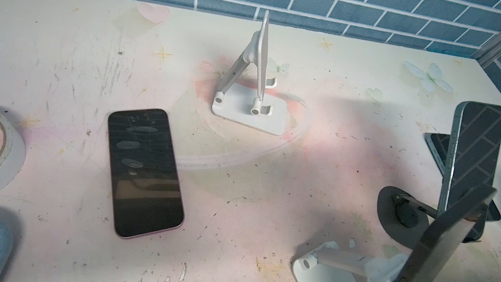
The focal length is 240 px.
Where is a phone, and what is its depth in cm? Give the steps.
Position in the image: (145, 177)
Endpoints: (141, 109), (150, 233)
Span in pixels = sqrt((150 - 141)**2 + (233 - 109)**2) = 124 px
Real span ~ 14.6 cm
Depth = focal length * real span / span in pixels = 240 * 14.6 / 124 = 28.3 cm
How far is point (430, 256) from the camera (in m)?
0.136
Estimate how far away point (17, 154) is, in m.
0.244
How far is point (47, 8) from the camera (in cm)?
36.0
